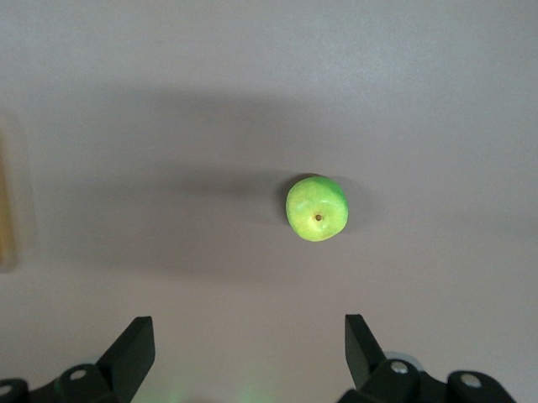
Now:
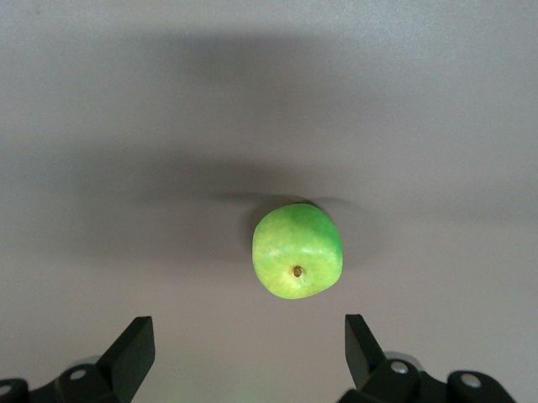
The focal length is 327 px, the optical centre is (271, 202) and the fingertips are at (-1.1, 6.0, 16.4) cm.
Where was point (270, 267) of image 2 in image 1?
[301, 212]
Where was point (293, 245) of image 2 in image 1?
[318, 197]
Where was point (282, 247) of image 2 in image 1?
[310, 198]
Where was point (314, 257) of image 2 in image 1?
[331, 205]
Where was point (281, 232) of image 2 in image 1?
[309, 188]
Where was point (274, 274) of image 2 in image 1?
[303, 217]
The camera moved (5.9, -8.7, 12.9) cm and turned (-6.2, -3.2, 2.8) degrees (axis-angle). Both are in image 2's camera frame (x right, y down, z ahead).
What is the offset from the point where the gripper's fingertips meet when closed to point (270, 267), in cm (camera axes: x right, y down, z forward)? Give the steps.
In image 1: (301, 212)
Lens distortion: small
With the camera's turn undone = (301, 212) rotated by (6.2, 3.2, -2.8) degrees = (319, 175)
Disparity in y = 175 - 267 = -92 px
Pixels from centre = 175 - 202 = -27 px
Depth = (focal length * move down - pixels from centre * move ahead) / disparity = (327 * (-8.7) - (-27) * 12.9) / (-92) = (-2844.9 - (-348.3)) / (-92) = -2496.6 / (-92) = 27.1 cm
Right of the camera = (x - centre x) * depth / focal length = (270 - 271) * 27.1 / 327 = -0.1 cm
Down from the camera = (y - centre y) * depth / focal length = (267 - 202) * 27.1 / 327 = 5.4 cm
Offset = (right, down, depth) - fingertips = (-0.1, 5.4, 27.1) - (-1.1, 6.0, 16.4) = (1.0, -0.6, 10.7) cm
Between the fingers? no
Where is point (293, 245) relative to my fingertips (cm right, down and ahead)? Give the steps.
In image 1: (318, 197)
Lens distortion: small
With the camera's turn undone = (318, 197) rotated by (6.2, 3.2, -2.8) degrees = (336, 158)
Disparity in y = 158 - 245 = -87 px
Pixels from centre = 158 - 202 = -44 px
Depth = (focal length * move down - pixels from centre * move ahead) / disparity = (327 * (-8.7) - (-44) * 12.9) / (-87) = (-2844.9 - (-567.6)) / (-87) = -2277.3 / (-87) = 26.2 cm
Right of the camera = (x - centre x) * depth / focal length = (293 - 271) * 26.2 / 327 = 1.8 cm
Down from the camera = (y - centre y) * depth / focal length = (245 - 202) * 26.2 / 327 = 3.4 cm
Offset = (right, down, depth) - fingertips = (1.8, 3.4, 26.2) - (-1.1, 6.0, 16.4) = (2.9, -2.6, 9.8) cm
Between the fingers? no
